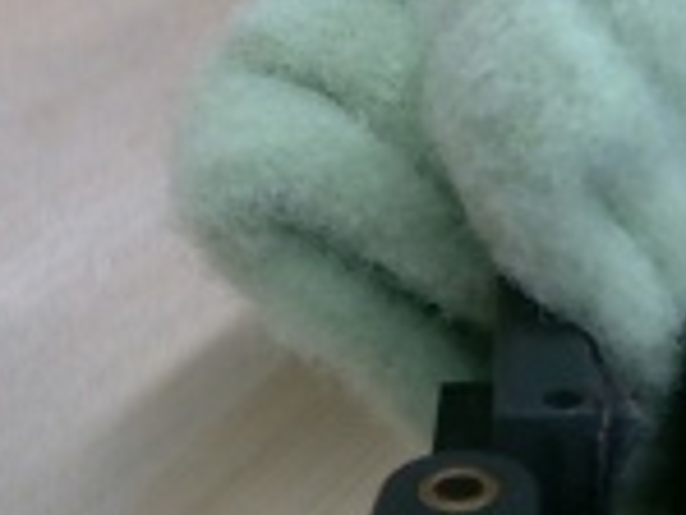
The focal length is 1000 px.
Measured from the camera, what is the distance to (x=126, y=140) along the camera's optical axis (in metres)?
0.167

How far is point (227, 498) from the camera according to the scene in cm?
14.6

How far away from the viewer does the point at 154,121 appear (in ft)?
0.561

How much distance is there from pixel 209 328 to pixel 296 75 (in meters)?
0.071

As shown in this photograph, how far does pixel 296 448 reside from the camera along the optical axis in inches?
6.03

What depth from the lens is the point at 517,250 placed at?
8.6 cm

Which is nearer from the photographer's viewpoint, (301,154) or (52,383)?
(301,154)

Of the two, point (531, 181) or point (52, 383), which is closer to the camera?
point (531, 181)

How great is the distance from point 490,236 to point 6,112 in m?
0.099

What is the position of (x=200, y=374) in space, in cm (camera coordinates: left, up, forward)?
(2.0, -1.7, 15.3)

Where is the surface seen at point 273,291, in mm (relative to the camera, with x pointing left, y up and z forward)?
(6, -3, 95)

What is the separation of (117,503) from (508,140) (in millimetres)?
85

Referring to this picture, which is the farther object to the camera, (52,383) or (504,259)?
(52,383)

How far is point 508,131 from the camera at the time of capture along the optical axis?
8.1cm

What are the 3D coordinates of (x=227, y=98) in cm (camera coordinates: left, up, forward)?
(1.0, 1.5, 9.6)

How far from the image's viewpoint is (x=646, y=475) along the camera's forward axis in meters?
0.089

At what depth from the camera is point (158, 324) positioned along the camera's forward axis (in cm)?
15.5

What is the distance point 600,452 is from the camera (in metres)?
0.074

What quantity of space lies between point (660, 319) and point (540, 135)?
2.2cm

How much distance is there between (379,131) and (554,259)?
1.9 centimetres

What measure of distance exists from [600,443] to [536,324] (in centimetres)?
1.6
